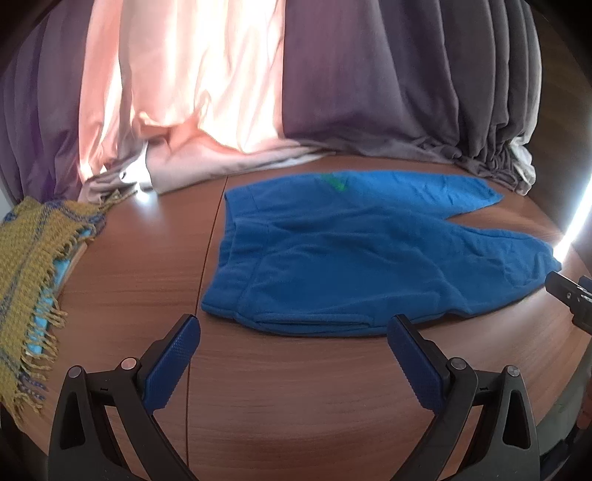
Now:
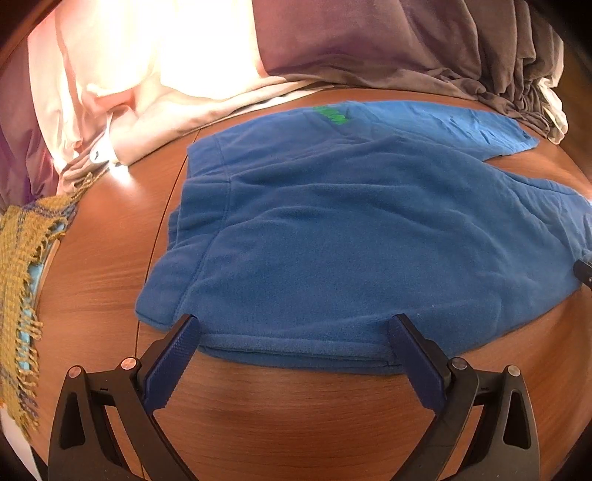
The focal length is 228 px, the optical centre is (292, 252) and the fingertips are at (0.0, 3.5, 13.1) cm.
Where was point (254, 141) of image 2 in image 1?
[278, 197]
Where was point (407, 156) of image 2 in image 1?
[383, 217]
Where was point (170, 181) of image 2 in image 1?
[209, 216]
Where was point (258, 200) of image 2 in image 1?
[287, 240]
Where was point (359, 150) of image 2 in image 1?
[354, 213]
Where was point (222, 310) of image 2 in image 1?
[272, 301]
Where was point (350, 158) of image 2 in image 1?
[347, 218]
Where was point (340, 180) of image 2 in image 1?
[340, 230]
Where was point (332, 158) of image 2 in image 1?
[335, 218]
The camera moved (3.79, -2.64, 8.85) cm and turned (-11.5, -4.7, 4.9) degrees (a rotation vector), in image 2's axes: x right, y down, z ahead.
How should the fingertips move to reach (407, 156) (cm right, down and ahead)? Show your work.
In image 1: (383, 217)
Lens distortion: too large to triangulate
Depth by eye ≈ 15.0 cm
Right of the camera ≈ 9.0 cm
Down from the camera ≈ -7.5 cm
From the fingertips = (right, down, depth) - fingertips = (9.0, -7.5, 15.0) - (0.0, 3.5, 13.1) = (9.0, -11.0, 1.9) cm
Would closing now pinch that exact spot? no
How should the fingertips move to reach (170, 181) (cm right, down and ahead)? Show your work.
In image 1: (209, 216)
Lens distortion: too large to triangulate
Depth by eye ≈ 22.9 cm
Right of the camera ≈ -14.3 cm
Down from the camera ≈ -8.3 cm
From the fingertips = (right, down, depth) - fingertips = (-14.3, -8.3, 22.9) - (0.0, 3.5, 13.1) = (-14.3, -11.8, 9.8) cm
Would closing now pinch that exact spot? no
